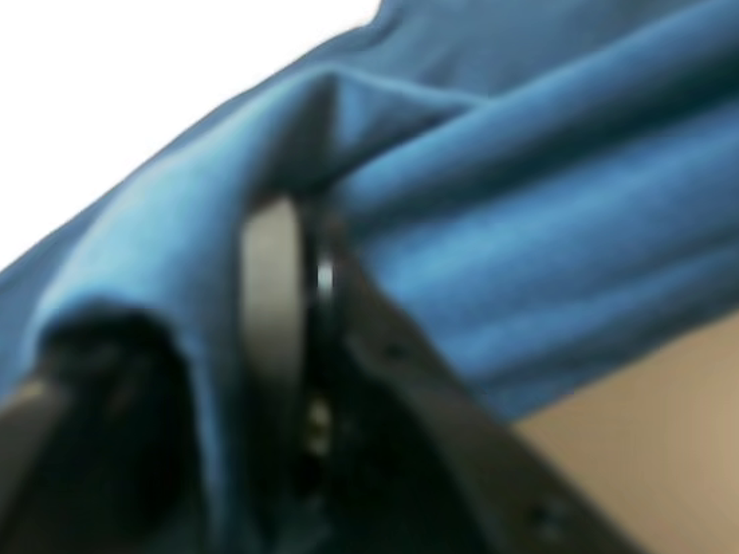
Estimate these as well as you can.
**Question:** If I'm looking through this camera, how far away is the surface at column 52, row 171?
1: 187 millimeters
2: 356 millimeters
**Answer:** 2

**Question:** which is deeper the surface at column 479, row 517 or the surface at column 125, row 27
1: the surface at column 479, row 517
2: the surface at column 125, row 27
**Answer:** 2

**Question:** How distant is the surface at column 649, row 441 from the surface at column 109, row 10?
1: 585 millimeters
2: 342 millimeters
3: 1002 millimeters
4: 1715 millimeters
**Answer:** 2

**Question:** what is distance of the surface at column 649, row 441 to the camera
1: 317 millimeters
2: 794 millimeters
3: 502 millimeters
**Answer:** 1

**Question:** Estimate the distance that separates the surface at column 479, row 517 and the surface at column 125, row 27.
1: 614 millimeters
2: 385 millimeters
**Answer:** 2

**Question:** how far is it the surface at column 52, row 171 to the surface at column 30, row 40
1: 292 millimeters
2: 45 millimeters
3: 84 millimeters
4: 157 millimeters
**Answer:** 3

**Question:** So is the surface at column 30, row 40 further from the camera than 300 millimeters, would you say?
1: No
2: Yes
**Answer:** 2

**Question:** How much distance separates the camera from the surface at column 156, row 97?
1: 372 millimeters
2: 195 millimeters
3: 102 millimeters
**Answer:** 1

